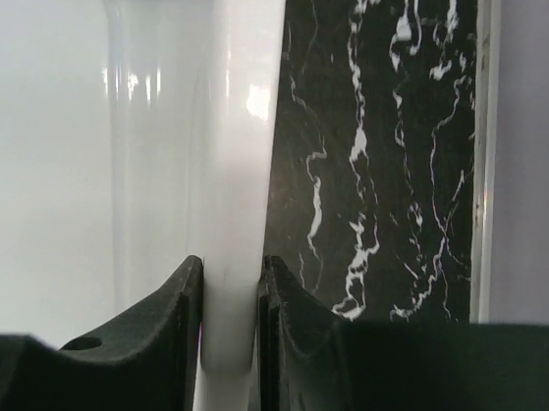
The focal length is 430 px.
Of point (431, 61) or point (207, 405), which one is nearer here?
point (207, 405)

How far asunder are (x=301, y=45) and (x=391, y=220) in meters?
0.159

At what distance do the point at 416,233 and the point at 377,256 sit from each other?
1.58 inches

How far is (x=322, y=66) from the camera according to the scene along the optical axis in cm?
34.3

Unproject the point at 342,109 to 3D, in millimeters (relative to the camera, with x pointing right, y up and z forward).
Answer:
(54, 77, 347)

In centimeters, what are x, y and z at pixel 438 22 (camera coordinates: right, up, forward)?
(13.9, 15.6, 37.0)

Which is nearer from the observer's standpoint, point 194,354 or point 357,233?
point 194,354

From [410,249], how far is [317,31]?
0.633 ft

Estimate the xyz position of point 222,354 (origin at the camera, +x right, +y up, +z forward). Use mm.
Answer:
(-15, -43, 121)

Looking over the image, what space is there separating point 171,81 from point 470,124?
0.861 ft

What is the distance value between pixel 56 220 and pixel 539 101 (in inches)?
15.63

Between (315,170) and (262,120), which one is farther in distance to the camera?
(315,170)

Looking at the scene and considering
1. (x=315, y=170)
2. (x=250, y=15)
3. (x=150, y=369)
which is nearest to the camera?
(x=150, y=369)

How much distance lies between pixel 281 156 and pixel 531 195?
0.226 metres

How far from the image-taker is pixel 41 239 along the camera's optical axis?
0.257 metres

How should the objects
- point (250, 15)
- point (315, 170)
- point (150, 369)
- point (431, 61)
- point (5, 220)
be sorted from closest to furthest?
point (150, 369) → point (250, 15) → point (5, 220) → point (315, 170) → point (431, 61)

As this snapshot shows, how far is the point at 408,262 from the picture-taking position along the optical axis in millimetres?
360

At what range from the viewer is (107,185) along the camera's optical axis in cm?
26.7

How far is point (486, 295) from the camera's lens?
15.01 inches

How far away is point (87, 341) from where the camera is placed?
7.1 centimetres

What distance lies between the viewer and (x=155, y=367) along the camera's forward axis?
7.2cm

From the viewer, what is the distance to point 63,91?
248mm

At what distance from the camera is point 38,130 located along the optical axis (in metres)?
0.246
